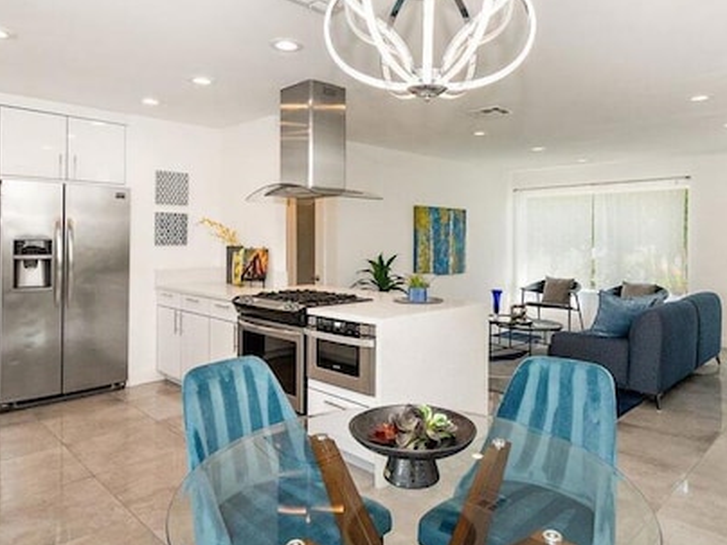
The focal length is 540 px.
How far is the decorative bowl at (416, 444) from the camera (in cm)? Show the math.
Edges: (348, 430), (476, 430)
True span ≈ 37.5 cm
Span in pixels = 476 − 348 = 128 px
Distance = focal length × true span / span in pixels = 540 × 37.5 / 128 = 158.2 cm
